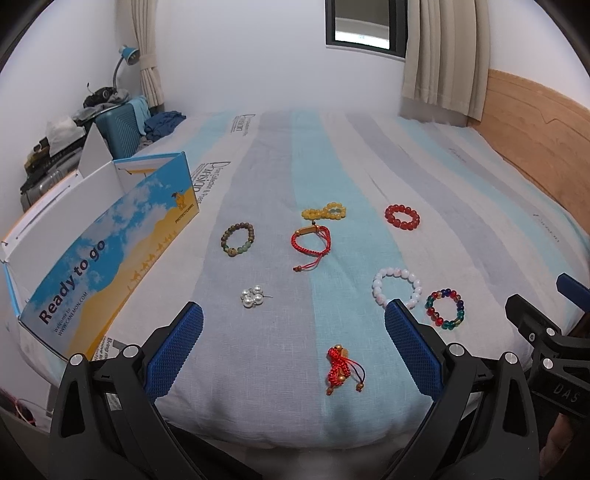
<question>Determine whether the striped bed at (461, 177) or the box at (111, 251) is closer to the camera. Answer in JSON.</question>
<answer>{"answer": "box"}</answer>
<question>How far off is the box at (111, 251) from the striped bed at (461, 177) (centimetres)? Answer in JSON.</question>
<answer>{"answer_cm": 90.4}</answer>
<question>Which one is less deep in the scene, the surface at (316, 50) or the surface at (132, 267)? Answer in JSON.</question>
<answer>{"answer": "surface at (132, 267)"}</answer>
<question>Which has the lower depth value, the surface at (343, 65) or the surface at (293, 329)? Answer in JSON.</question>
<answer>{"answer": "surface at (293, 329)"}</answer>
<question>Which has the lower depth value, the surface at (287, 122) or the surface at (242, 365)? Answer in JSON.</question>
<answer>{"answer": "surface at (242, 365)"}</answer>
